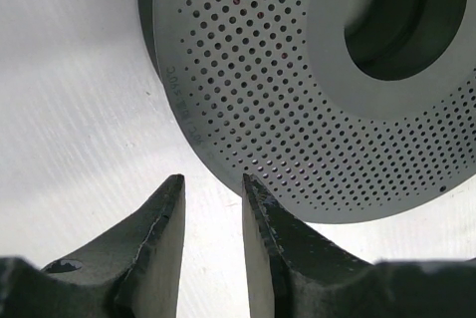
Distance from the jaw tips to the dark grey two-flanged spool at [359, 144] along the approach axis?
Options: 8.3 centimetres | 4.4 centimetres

4.4 centimetres

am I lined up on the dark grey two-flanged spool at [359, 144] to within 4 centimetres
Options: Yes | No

No

